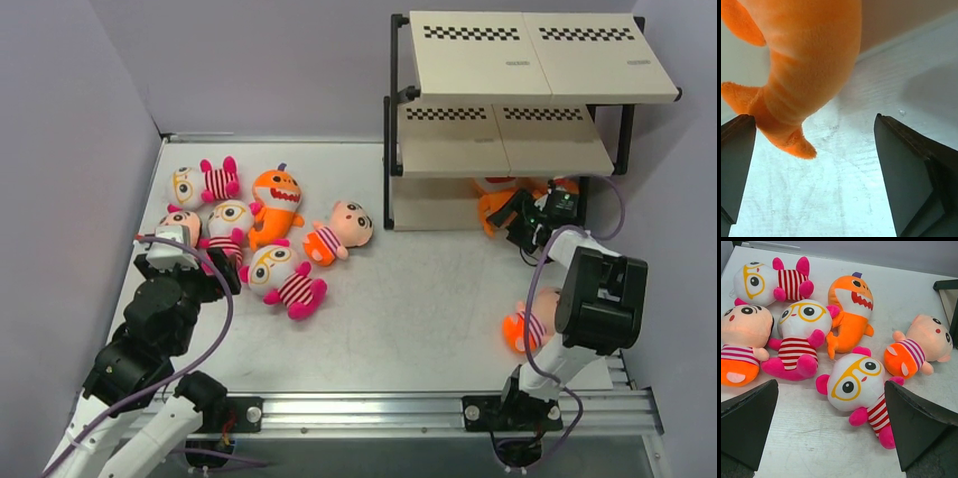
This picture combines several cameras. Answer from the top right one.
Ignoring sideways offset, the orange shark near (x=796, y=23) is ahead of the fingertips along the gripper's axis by 0.4 in.
